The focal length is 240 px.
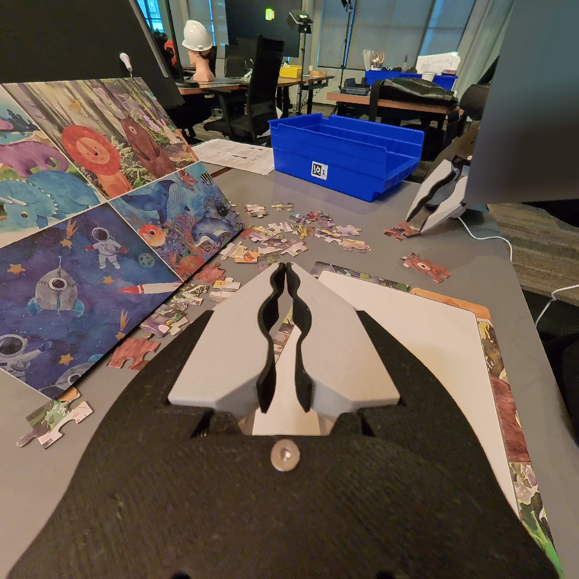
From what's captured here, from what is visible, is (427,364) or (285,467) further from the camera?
(427,364)

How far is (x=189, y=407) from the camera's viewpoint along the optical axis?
0.063 metres

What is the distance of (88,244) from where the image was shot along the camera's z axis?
0.227 metres

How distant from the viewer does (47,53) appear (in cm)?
24.5

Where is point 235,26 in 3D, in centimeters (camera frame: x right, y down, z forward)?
(-100.0, -486.6, 448.8)

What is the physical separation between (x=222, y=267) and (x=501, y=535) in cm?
31.5

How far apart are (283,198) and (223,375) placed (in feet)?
1.539

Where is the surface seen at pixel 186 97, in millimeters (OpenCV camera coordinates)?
(-873, -1625, 2059)

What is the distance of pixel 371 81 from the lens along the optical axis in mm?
2003

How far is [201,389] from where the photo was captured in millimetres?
67

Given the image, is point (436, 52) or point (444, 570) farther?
point (436, 52)

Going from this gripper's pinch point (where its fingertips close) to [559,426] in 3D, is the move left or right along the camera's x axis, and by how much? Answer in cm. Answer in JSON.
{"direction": "right", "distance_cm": 22.1}

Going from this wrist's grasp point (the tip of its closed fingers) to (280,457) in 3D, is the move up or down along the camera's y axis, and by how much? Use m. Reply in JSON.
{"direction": "down", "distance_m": 0.050}

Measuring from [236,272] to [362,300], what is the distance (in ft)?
0.536

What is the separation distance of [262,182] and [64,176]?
1.255 feet

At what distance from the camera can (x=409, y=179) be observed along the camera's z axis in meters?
2.273

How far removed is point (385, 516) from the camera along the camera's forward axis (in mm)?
42

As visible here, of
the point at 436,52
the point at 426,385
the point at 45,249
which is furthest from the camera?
the point at 436,52

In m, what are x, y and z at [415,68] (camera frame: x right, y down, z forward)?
(1.046, -1.834, 2.014)

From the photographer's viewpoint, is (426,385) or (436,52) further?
(436,52)

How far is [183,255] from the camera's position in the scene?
0.299m

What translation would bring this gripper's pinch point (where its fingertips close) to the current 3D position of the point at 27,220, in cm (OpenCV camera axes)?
(-21.4, -4.2, 4.6)

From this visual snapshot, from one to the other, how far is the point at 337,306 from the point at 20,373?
236 mm

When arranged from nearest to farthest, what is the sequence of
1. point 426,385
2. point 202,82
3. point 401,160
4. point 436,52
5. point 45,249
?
point 426,385
point 45,249
point 401,160
point 202,82
point 436,52

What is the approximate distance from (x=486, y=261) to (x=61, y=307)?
51.9cm

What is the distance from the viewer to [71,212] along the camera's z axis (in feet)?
0.730

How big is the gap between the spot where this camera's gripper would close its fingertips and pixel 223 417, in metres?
0.105
